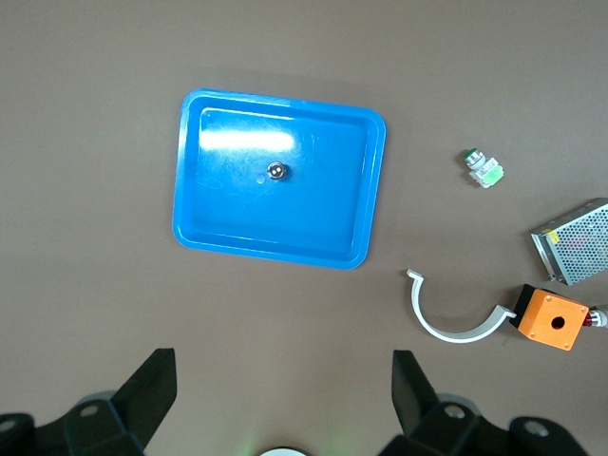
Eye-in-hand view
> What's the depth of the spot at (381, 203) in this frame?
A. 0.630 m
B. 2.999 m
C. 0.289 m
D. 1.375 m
A
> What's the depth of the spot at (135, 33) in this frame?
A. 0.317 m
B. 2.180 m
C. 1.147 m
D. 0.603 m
D
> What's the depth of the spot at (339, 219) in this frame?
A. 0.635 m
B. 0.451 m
A
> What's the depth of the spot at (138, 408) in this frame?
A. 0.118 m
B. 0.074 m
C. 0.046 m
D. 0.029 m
A
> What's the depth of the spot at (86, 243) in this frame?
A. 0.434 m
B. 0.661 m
B
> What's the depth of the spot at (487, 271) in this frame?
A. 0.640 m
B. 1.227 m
A
